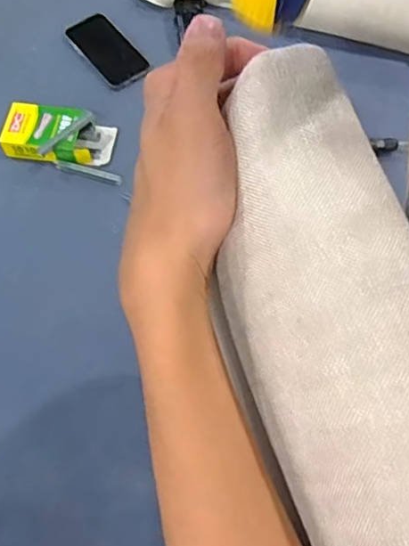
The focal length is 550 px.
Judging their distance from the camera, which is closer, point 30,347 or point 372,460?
point 372,460

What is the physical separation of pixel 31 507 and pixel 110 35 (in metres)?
0.731

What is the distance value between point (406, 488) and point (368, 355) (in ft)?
0.160

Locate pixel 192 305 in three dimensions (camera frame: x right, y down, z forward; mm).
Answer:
(-5, 15, 241)

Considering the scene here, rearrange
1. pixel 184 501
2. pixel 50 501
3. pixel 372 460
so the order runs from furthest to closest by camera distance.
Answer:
pixel 50 501 > pixel 184 501 > pixel 372 460

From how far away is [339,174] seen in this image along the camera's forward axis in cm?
22.0

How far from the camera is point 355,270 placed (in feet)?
0.689

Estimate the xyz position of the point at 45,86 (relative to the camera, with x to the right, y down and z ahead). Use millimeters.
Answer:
(-246, -290, 873)

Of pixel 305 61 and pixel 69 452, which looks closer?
pixel 305 61

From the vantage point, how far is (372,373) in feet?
0.665

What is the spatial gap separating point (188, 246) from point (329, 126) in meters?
0.077

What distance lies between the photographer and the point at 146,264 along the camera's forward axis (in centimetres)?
23.7

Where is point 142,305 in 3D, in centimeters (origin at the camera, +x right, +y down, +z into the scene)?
(-2.6, 1.4, 23.7)

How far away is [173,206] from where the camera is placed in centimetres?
23.3

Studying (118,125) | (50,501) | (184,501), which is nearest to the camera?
(184,501)

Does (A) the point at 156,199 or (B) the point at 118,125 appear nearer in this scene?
(A) the point at 156,199

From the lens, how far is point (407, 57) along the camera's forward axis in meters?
0.899

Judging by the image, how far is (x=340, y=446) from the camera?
0.691 ft

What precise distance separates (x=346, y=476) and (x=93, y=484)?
51.5 centimetres

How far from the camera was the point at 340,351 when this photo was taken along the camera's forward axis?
0.207m

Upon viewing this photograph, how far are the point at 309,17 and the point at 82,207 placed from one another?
0.478 metres

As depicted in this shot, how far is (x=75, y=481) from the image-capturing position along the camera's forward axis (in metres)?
0.655

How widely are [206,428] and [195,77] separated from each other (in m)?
0.149
